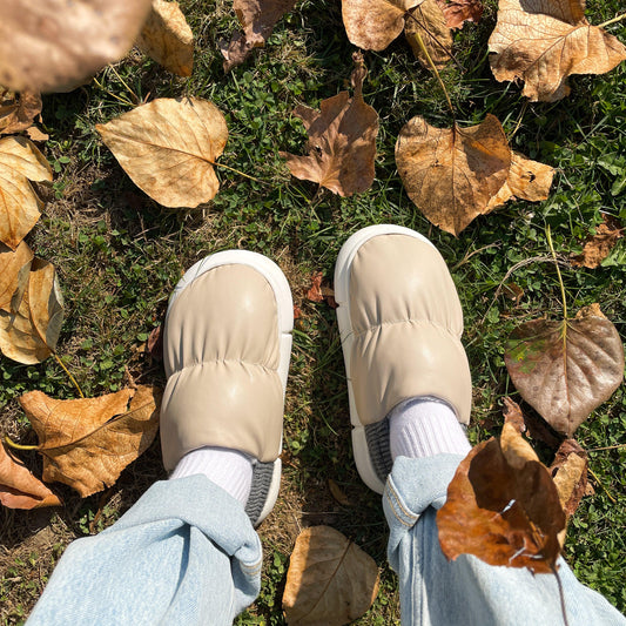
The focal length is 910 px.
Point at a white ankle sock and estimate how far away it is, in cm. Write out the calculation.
Pixel: (425, 429)
Opposite edges: (389, 424), (466, 437)
Size in the image = √((466 - 389)² + (437 - 424)²) = 78 px
Actual size ≈ 6.8 cm
Depth = focal length · actual size / size in the image = 910 · 6.8 / 78 = 79.3 cm
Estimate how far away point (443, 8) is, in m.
0.837
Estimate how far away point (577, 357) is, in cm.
82.2
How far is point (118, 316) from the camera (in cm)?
85.1
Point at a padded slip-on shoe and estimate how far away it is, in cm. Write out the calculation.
Pixel: (229, 365)
Opposite edges: (229, 250), (255, 525)
Size in the image = √((255 - 229)² + (525 - 250)²) = 276 px
Actual size ≈ 25.2 cm
Depth = focal length · actual size / size in the image = 910 · 25.2 / 276 = 83.1 cm
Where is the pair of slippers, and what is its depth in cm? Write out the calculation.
Pixel: (257, 352)
Opposite edges: (166, 392), (459, 308)
Size in the image = √((459 - 166)² + (392 - 308)²) = 305 px
Actual size ≈ 27.9 cm
Depth = focal length · actual size / size in the image = 910 · 27.9 / 305 = 83.2 cm
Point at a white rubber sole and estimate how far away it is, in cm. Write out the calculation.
Pixel: (283, 325)
Opposite edges: (239, 250), (271, 509)
Size in the image = √((271 - 239)² + (509 - 250)²) = 261 px
Actual size ≈ 24.3 cm
Depth = focal length · actual size / size in the image = 910 · 24.3 / 261 = 84.7 cm
